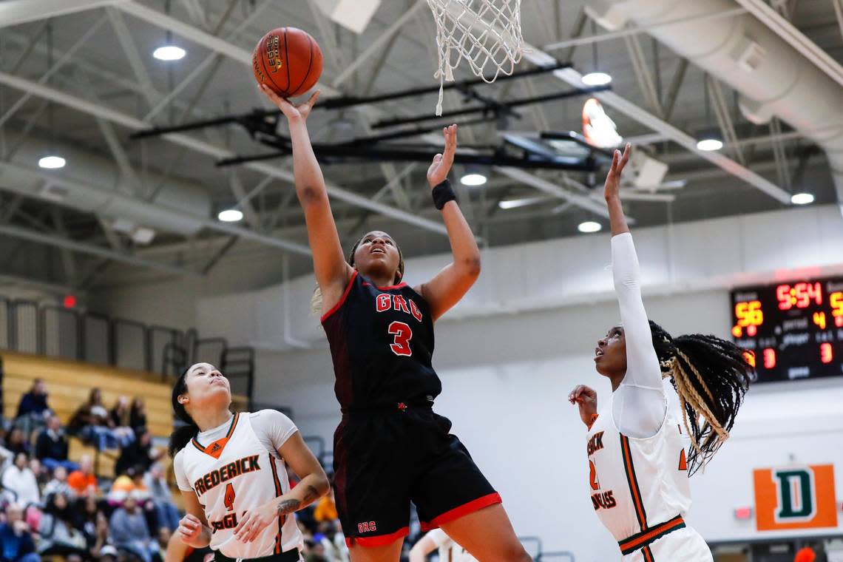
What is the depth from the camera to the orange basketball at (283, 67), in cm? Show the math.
Edge pixels: (286, 26), (286, 99)
Physical size across the view ≈ 28.1 cm
Size in the image = 99 - 26 = 73 px
Focal length ≈ 1270 px
Distance = focal length · physical size / size in the image = 1270 · 28.1 / 73 = 488.9 cm
